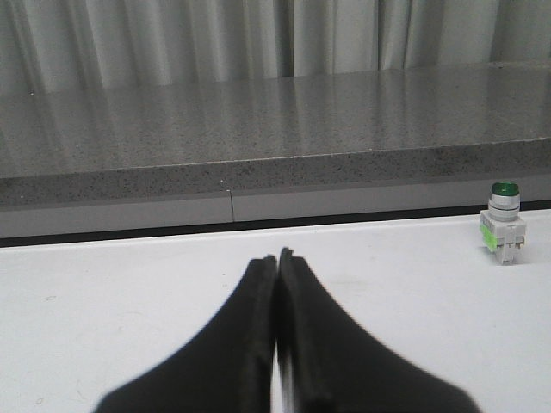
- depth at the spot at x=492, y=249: 0.437 metres
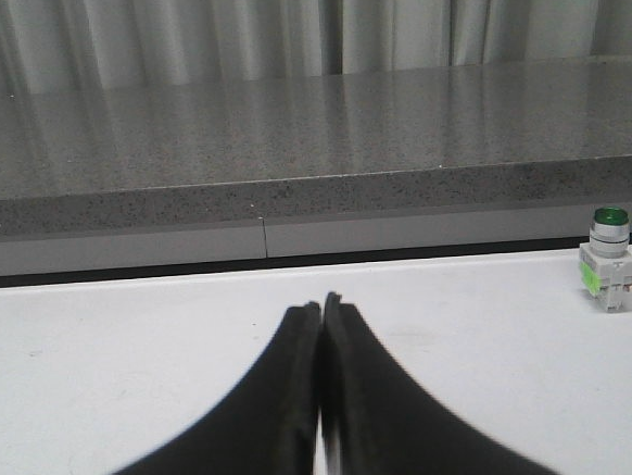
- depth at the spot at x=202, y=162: 0.571 metres
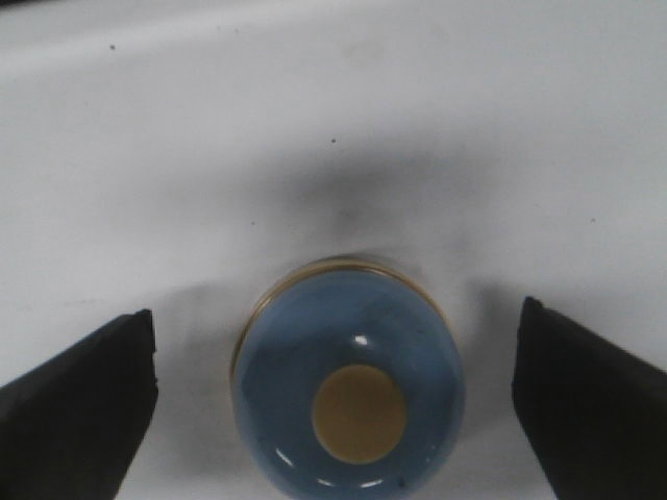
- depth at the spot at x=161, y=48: 0.162 metres
